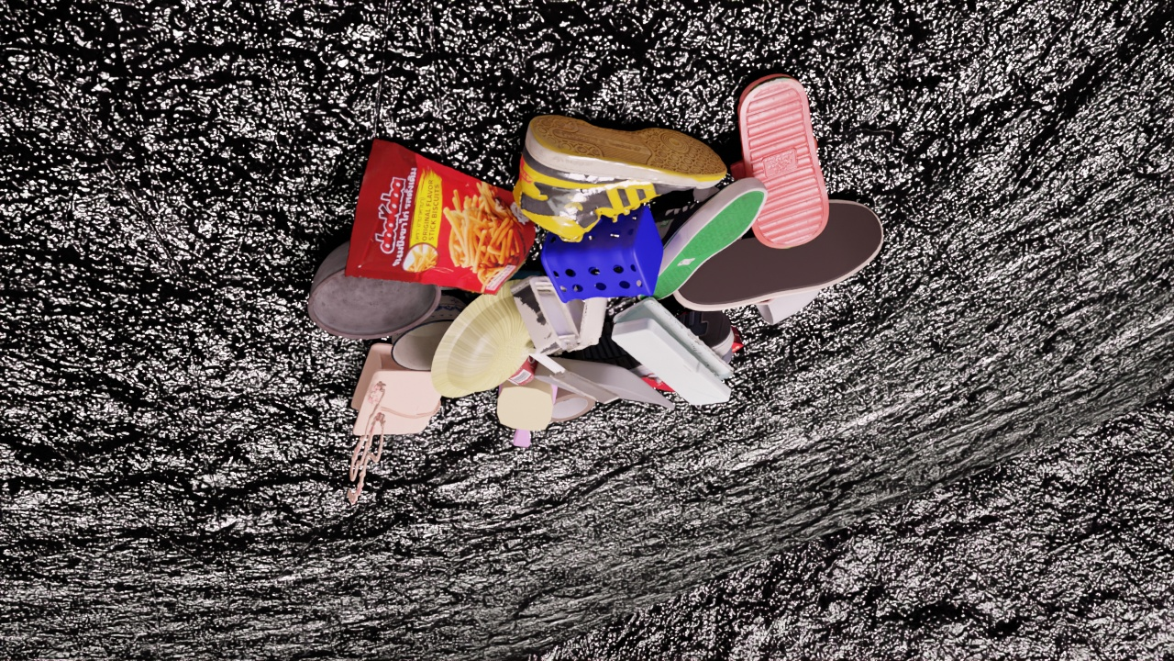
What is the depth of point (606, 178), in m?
0.874
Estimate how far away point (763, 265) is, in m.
1.106
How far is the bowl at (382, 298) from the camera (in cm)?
95.2
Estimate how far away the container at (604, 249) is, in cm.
97.5
